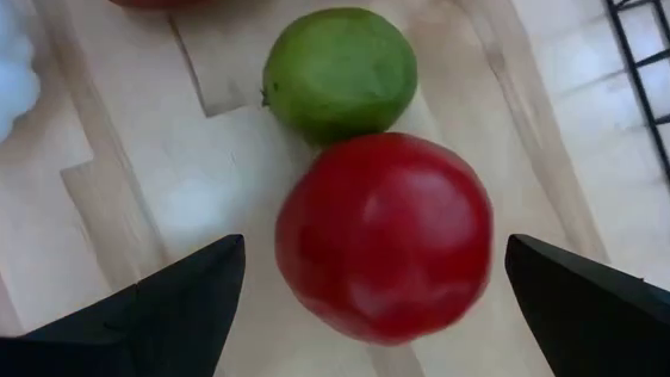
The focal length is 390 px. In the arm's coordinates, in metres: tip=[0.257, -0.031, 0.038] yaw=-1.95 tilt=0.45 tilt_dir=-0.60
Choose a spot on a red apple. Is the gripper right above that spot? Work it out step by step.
Red apple: at (384, 235)
Spot straight below the gripper: (386, 254)
Error right in the image ~ -0.002 m
Error up in the image ~ 0.006 m
Image right, in the arm's axes = (cos(yaw), sin(yaw)) = (cos(-1.95), sin(-1.95)) = (-0.370, -0.929)
Image up, in the arm's axes = (-sin(yaw), cos(yaw)) = (0.929, -0.370)
Move = error right * image right + error up * image up = -0.002 * (-0.370, -0.929) + 0.006 * (0.929, -0.370) = (0.006, 0.000) m
Target = tip + move = (0.257, -0.031) + (0.006, 0.000) = (0.263, -0.031) m
Distance to move = sqrt(0.006**2 + 0.000**2) = 0.006 m
Lined up (within 0.02 m)? 0.006 < 0.02, so yes
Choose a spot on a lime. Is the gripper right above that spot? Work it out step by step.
Lime: at (340, 74)
Spot straight below the gripper: (386, 254)
Error right in the image ~ -0.013 m
Error up in the image ~ 0.054 m
Image right, in the arm's axes = (cos(yaw), sin(yaw)) = (cos(-1.95), sin(-1.95)) = (-0.370, -0.929)
Image up, in the arm's axes = (-sin(yaw), cos(yaw)) = (0.929, -0.370)
Move = error right * image right + error up * image up = -0.013 * (-0.370, -0.929) + 0.054 * (0.929, -0.370) = (0.055, -0.008) m
Target = tip + move = (0.257, -0.031) + (0.055, -0.008) = (0.312, -0.039) m
Distance to move = sqrt(0.055**2 + (-0.008)**2) = 0.056 m
Lined up (within 0.02 m)? 0.056 >= 0.02, so no
